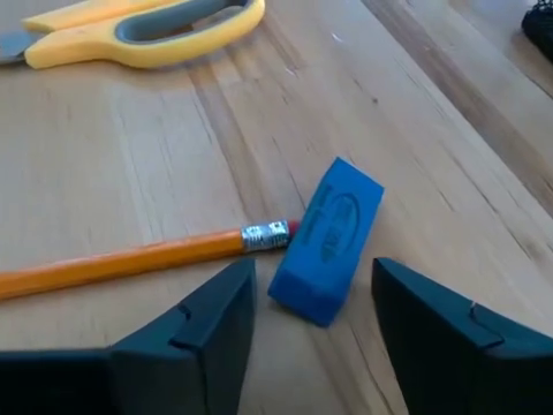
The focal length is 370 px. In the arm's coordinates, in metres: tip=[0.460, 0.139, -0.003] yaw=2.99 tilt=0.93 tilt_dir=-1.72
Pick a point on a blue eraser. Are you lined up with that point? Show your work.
Blue eraser: at (325, 239)
Spot straight below the gripper: (320, 272)
Offset right in the image ~ 0.001 m
Offset up in the image ~ 0.008 m
Image right, in the arm's axes = (cos(yaw), sin(yaw)) = (cos(2.99), sin(2.99)) = (-0.989, 0.151)
Image up, in the arm's axes = (-sin(yaw), cos(yaw)) = (-0.151, -0.989)
Move = offset right * image right + offset up * image up = 0.001 * (-0.989, 0.151) + 0.008 * (-0.151, -0.989) = (-0.002, -0.008) m
Target = tip + move = (0.460, 0.139) + (-0.002, -0.008) = (0.458, 0.131) m
Distance to move = sqrt((-0.002)**2 + (-0.008)**2) = 0.008 m
Lined up (within 0.02 m)? 0.008 < 0.02, so yes
